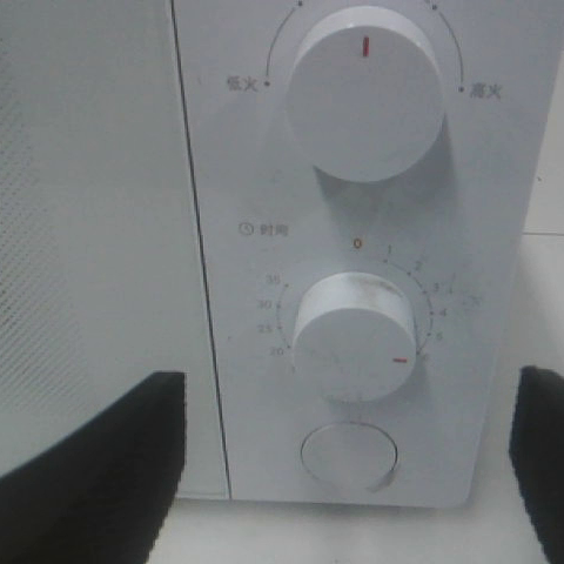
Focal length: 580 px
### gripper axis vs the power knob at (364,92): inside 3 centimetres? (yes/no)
no

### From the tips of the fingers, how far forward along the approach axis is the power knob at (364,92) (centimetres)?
Roughly 3.9 centimetres ahead of the tips.

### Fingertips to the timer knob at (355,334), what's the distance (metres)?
It's 0.052 metres.

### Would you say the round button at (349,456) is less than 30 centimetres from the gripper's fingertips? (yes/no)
yes

